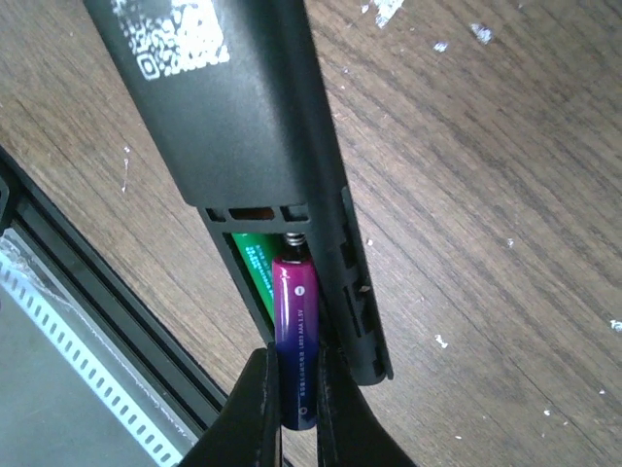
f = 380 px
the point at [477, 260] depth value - 18.2 centimeters.
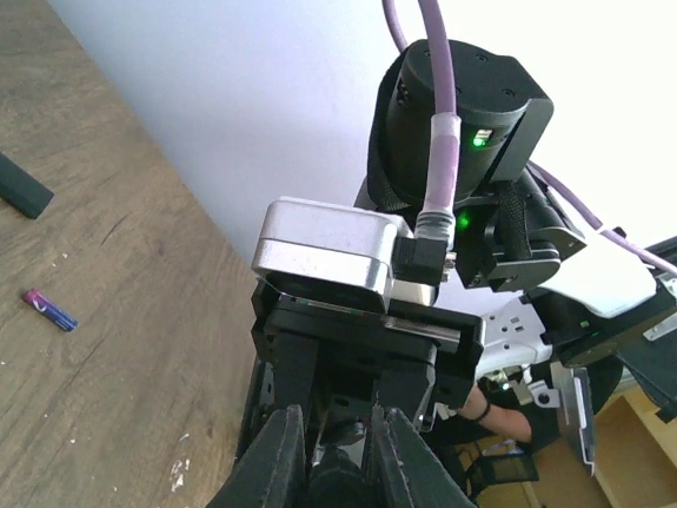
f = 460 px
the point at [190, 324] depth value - 52.0 centimeters.
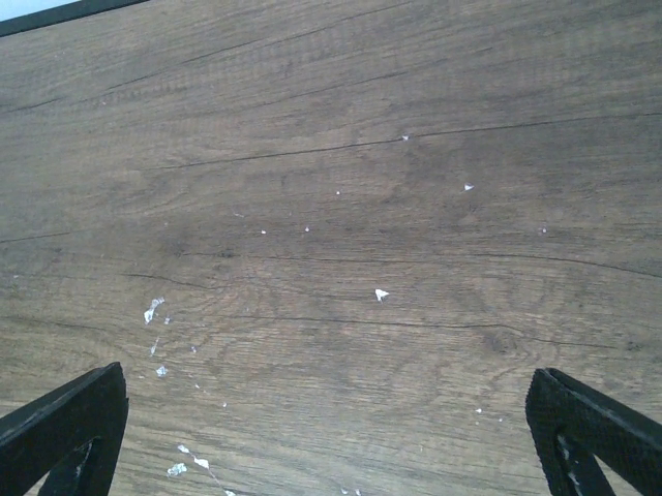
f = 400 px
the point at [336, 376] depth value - 25.4 centimeters.
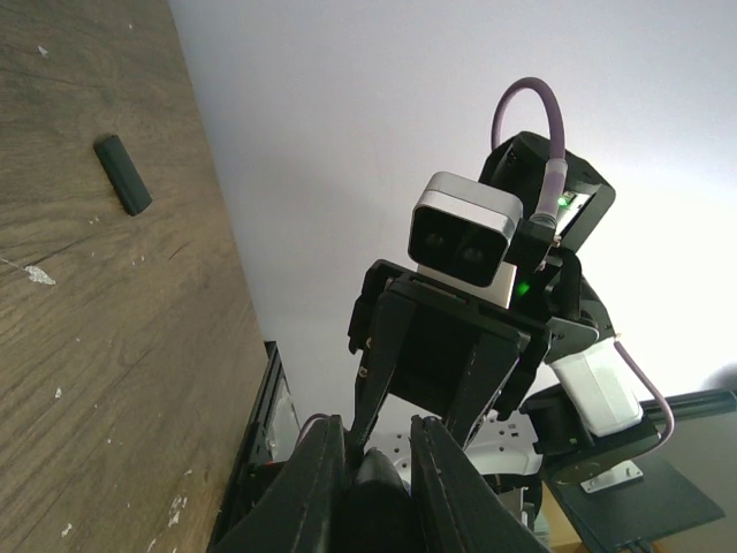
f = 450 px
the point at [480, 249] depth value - 19.1 centimeters.
